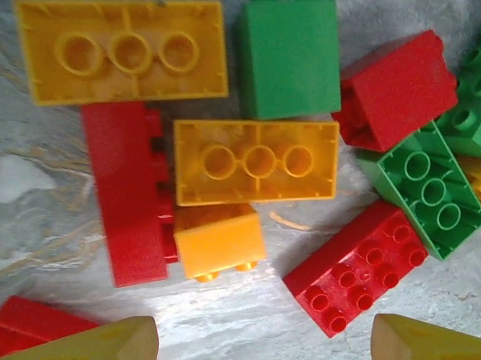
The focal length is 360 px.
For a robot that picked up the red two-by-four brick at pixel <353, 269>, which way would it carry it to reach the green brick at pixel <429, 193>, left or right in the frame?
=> right
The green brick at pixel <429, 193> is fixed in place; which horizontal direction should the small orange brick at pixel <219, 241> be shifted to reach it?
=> right
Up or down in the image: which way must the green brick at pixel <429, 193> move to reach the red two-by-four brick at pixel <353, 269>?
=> down
